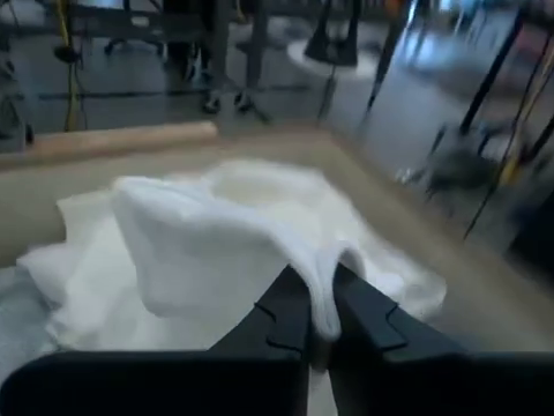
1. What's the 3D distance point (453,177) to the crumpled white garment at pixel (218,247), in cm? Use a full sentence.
Going straight from point (453,177) to the crumpled white garment at pixel (218,247) covers 221.3 cm.
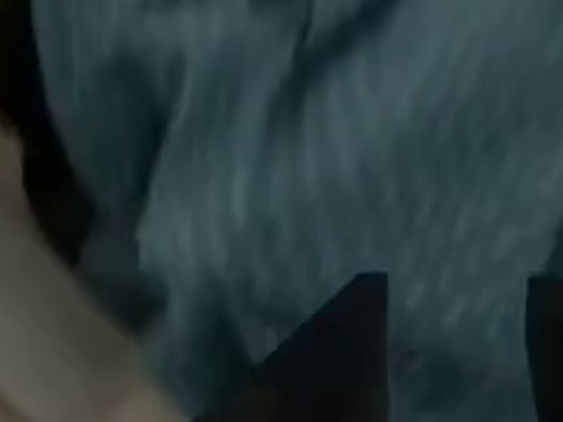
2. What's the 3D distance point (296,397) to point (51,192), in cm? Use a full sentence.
Going straight from point (296,397) to point (51,192) covers 32.8 cm.
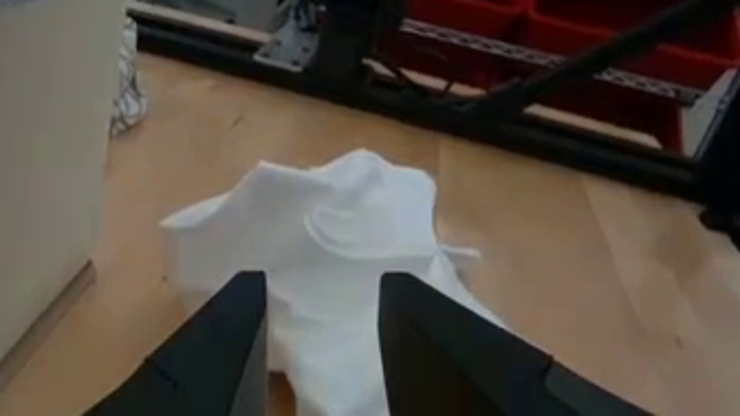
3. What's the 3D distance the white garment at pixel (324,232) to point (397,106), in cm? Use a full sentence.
Going straight from the white garment at pixel (324,232) to point (397,106) covers 41.0 cm.
